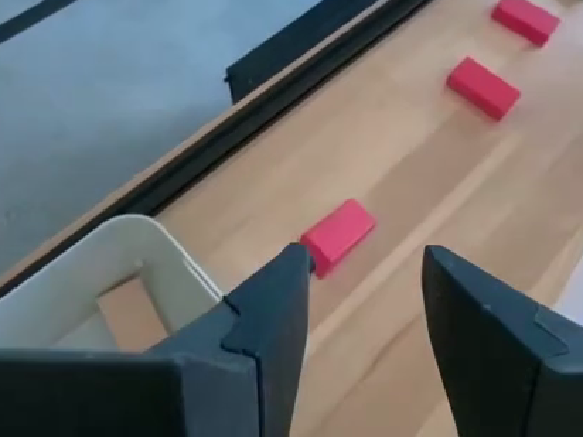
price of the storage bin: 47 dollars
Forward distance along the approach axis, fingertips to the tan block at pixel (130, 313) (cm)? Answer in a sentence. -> The tan block at pixel (130, 313) is 16.1cm ahead.
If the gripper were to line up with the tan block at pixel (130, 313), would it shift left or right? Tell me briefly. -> left
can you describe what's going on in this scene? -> a dark two-fingered gripper is held over a light wooden surface with a few red blocks spread across it. a pale bin with a tan block inside sits on the left, and a grey floor shows past the dark edge of the surface.
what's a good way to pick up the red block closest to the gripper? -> line the jaws up with two opposite sides of the block and close them gently.
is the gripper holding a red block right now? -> no, there's nothing held between its jaws.
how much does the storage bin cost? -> 47 dollars
